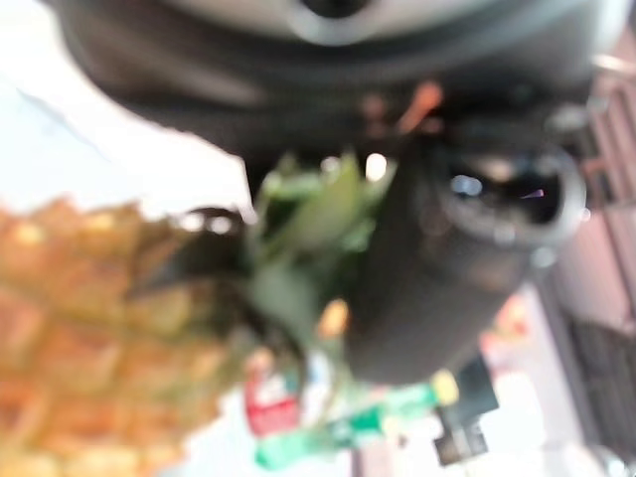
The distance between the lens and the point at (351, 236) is 8.0 centimeters.
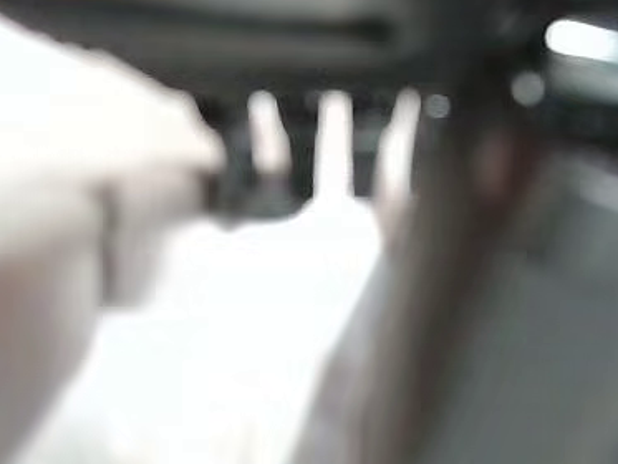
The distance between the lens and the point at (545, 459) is 6.2 centimeters.
